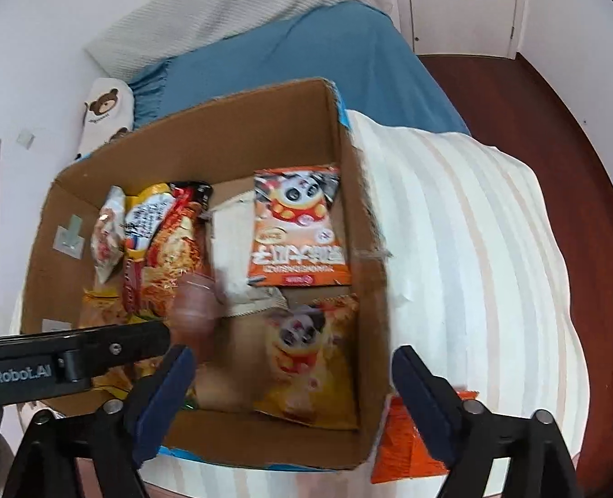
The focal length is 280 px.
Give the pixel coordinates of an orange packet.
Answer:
(412, 445)

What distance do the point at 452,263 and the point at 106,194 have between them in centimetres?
38.3

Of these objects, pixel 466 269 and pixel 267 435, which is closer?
pixel 267 435

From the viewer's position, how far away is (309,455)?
4.89 inches

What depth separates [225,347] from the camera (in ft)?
0.708

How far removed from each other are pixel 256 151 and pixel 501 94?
165.8cm

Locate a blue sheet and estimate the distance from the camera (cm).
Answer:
(317, 54), 84.4 cm

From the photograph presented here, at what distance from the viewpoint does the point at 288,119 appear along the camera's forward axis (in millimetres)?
222

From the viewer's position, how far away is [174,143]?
230 millimetres

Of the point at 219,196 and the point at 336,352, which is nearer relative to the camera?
the point at 336,352

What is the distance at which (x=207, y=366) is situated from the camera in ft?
0.699

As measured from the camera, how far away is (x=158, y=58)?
1126 mm

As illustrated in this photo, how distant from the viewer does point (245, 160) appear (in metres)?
0.263

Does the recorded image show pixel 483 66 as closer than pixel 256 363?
No

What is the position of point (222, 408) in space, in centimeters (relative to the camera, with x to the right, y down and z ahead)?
(-7.0, 13.4, 20.3)

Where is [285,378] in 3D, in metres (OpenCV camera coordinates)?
(-0.015, 0.092, 0.187)

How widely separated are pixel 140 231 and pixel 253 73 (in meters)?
0.918

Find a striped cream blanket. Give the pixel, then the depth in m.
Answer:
[476, 245], 0.223 m

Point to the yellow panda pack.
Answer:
(308, 354)

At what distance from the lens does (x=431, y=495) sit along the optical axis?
16.0 centimetres

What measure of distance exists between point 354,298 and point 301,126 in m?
0.151
